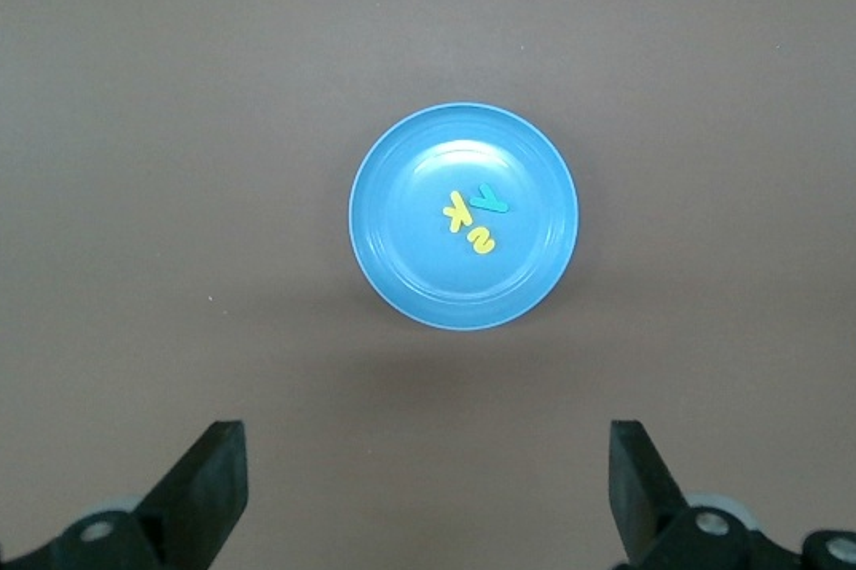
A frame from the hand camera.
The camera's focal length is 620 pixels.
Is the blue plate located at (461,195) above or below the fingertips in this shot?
above
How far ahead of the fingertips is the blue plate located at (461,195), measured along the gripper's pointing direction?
~0.388 m
